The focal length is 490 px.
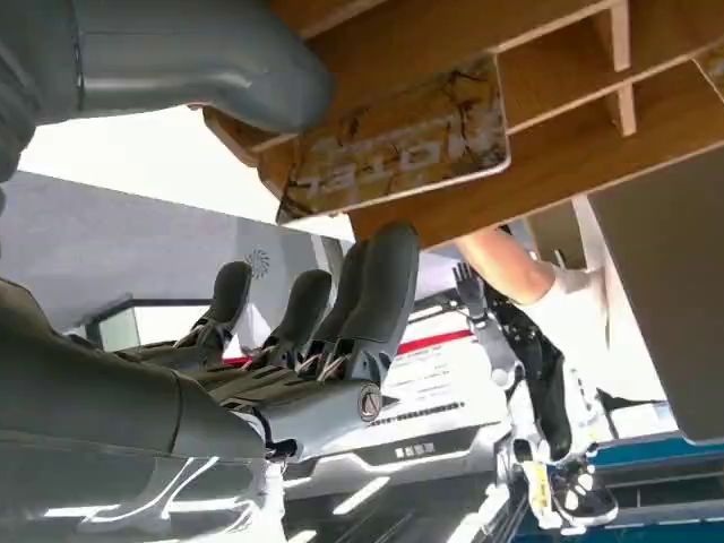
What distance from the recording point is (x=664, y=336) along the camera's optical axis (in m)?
0.223

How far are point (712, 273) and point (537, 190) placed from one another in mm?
117

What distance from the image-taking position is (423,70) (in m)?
0.125

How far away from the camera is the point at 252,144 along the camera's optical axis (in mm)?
136

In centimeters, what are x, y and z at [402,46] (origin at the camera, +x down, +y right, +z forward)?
(-5.8, 1.0, 12.7)

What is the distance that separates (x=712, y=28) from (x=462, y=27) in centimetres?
6.1

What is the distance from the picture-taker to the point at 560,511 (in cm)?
191.3

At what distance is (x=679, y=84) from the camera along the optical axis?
150 mm

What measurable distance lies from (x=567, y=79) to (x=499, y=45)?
0.096 ft

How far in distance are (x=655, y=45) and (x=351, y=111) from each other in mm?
79

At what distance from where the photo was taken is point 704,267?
8.86 inches

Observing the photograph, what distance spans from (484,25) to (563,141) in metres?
0.057

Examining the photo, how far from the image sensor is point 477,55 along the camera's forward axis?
0.395 feet

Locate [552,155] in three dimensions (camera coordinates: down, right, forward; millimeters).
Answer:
(-38, 62, 163)

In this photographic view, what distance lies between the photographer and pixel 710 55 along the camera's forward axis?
125 millimetres

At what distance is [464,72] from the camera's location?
0.392 feet

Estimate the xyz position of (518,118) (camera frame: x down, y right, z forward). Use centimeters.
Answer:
(-4.3, 4.3, 13.9)
